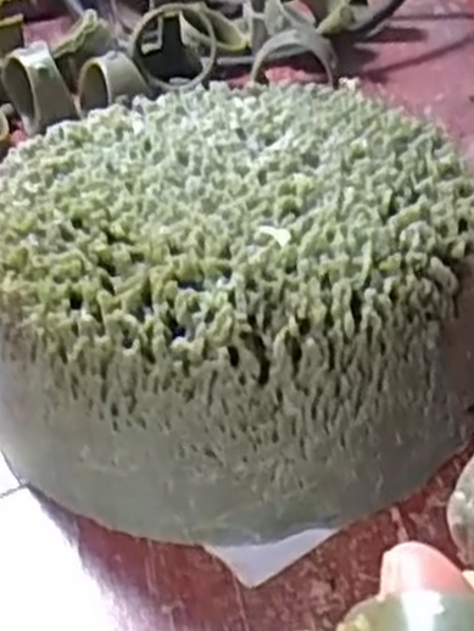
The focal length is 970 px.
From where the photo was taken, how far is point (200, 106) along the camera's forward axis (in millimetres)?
221

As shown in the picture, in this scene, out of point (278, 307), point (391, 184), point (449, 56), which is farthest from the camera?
point (449, 56)

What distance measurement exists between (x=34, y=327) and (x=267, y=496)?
0.050 meters

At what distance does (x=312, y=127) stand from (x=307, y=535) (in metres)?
0.084

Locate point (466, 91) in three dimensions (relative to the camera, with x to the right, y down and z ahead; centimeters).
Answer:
(7.4, -7.2, 31.4)

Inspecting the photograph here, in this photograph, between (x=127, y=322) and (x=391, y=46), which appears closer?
(x=127, y=322)

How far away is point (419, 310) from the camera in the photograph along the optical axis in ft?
0.552

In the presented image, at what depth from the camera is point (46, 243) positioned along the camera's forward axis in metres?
0.176

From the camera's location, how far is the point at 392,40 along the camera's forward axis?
0.350 meters

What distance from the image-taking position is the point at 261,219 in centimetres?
17.9

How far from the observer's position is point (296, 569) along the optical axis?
0.173 m

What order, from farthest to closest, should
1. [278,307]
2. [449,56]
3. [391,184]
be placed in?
1. [449,56]
2. [391,184]
3. [278,307]

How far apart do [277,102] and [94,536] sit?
0.102 m

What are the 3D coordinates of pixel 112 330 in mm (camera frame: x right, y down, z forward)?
(-21, 3, 163)

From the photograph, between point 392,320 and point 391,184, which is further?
point 391,184

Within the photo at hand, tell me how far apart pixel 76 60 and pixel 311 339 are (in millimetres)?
187

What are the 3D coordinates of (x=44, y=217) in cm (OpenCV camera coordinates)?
(-3.6, -1.9, 18.3)

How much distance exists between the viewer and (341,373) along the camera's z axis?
164mm

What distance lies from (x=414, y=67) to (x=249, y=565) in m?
0.212

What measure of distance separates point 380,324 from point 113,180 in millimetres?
63

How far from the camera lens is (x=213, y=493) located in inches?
6.73

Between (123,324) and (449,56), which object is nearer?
(123,324)

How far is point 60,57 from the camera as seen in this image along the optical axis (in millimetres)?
313
